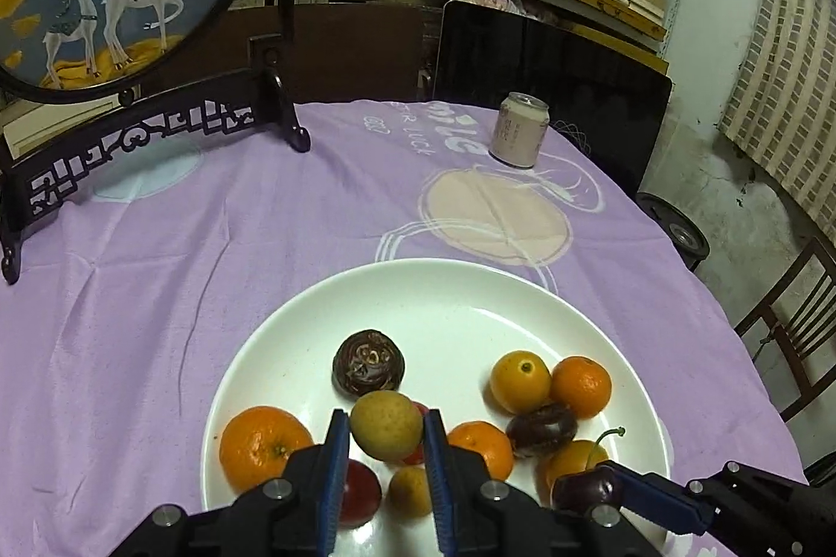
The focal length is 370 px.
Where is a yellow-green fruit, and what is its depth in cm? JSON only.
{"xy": [388, 432], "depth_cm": 11.6}
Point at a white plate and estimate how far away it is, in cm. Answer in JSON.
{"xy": [445, 298], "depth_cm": 24.1}
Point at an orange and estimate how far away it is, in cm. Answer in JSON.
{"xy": [264, 446], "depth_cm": 14.3}
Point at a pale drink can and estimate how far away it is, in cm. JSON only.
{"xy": [520, 130], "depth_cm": 38.6}
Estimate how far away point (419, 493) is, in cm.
15.6
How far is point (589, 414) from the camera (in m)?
0.185
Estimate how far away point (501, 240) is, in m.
0.316
